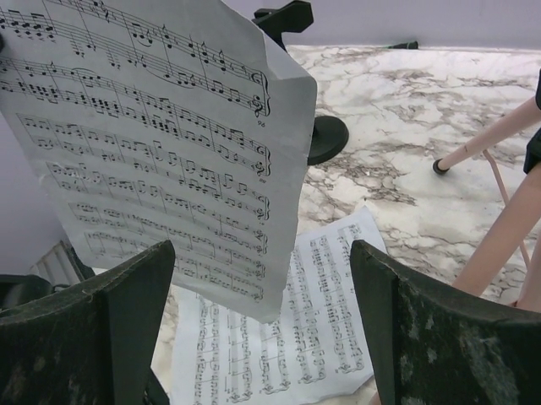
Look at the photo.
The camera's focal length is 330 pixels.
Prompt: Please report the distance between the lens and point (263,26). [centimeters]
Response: 42.1 cm

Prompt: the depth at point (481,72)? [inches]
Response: 20.6 in

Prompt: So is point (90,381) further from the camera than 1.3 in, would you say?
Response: Yep

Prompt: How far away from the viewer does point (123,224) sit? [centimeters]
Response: 27.0 cm

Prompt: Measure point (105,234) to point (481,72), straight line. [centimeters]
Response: 58.4 cm

